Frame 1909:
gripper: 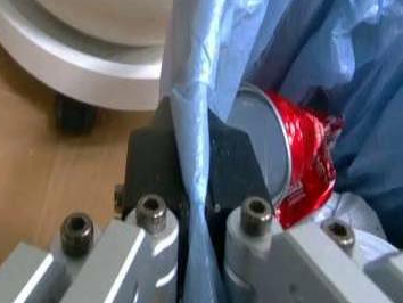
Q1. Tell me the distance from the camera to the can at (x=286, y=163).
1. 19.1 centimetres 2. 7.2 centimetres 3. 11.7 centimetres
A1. 1.

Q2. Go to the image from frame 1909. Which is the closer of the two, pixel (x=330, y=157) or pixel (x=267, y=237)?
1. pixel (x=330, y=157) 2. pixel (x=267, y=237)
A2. 2.

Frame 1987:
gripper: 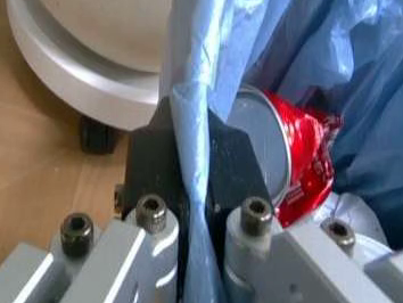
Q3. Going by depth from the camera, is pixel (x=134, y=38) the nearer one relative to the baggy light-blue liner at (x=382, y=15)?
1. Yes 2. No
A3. 2.

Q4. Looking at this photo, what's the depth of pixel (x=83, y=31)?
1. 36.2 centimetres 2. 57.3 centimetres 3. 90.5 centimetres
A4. 1.

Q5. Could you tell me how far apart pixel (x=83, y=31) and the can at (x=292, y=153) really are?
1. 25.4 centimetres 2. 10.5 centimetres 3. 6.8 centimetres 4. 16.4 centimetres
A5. 1.

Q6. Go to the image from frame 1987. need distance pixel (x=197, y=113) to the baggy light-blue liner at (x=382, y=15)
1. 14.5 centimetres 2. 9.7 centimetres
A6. 1.

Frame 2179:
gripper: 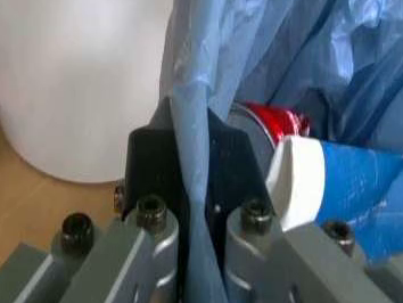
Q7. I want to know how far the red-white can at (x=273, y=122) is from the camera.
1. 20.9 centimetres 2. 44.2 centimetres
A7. 1.

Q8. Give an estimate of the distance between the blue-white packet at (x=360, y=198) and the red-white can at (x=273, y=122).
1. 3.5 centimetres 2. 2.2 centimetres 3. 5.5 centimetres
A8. 3.

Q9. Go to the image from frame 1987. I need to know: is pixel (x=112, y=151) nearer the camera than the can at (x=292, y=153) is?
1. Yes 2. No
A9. 2.

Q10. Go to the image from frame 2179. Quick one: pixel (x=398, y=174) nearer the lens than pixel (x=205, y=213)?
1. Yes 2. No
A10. 2.

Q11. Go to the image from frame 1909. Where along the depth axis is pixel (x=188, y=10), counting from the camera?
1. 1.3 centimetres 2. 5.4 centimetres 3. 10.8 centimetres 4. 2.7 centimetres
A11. 3.

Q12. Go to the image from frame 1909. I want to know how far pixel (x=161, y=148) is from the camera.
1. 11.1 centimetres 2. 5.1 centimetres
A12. 1.

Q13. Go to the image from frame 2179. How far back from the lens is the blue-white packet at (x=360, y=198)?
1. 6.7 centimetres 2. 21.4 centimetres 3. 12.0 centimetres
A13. 2.

